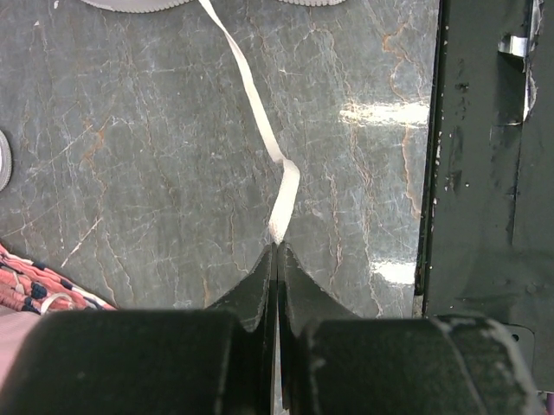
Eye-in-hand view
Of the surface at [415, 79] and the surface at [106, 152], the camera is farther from the surface at [106, 152].
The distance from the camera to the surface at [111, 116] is 31.9 centimetres.
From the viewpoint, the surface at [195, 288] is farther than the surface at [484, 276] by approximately 4.2 centimetres.
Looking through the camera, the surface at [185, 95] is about 30.6 centimetres away.
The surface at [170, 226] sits 31.2 centimetres from the camera.
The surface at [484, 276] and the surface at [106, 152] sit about 34.9 centimetres from each other.
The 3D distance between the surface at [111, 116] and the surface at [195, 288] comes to 18.0 centimetres.
